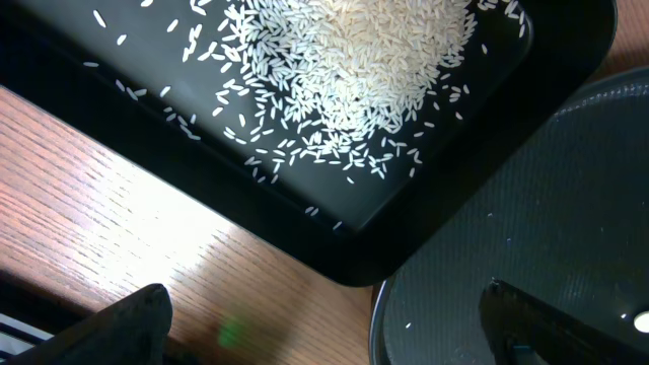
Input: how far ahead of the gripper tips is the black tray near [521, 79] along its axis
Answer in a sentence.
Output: The approach-axis offset between the TCP and the black tray near [521, 79] is 12.3 centimetres.
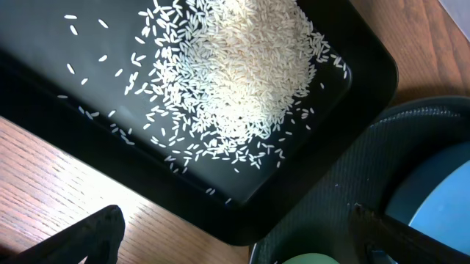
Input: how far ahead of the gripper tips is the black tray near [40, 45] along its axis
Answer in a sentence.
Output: The approach-axis offset between the TCP and the black tray near [40, 45] is 9.6 centimetres.
